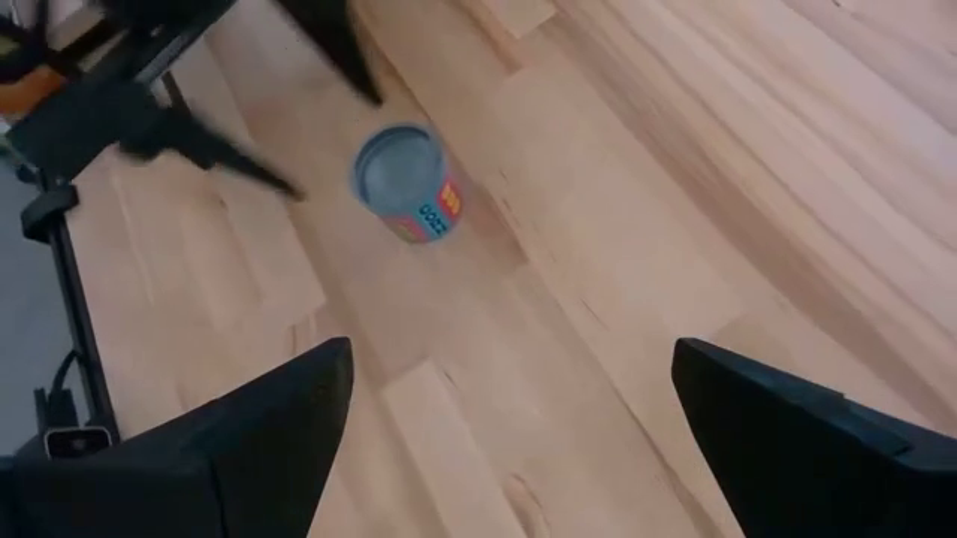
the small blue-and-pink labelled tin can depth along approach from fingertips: 218 mm
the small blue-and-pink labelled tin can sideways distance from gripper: left by 57 mm
